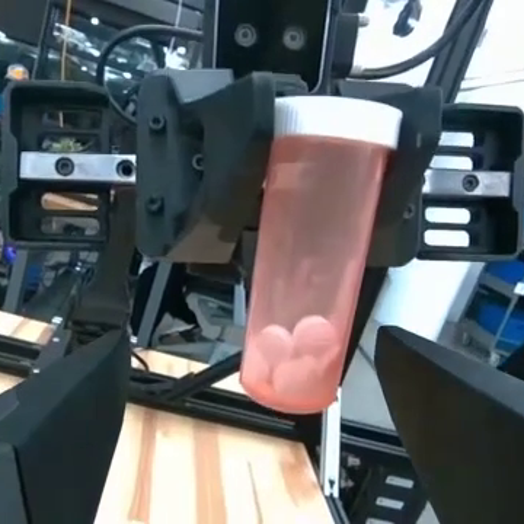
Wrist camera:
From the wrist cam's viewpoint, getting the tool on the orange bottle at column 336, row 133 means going up.
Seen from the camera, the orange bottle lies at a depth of 8.5 centimeters.
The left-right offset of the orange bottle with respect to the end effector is 1.3 centimeters to the right.
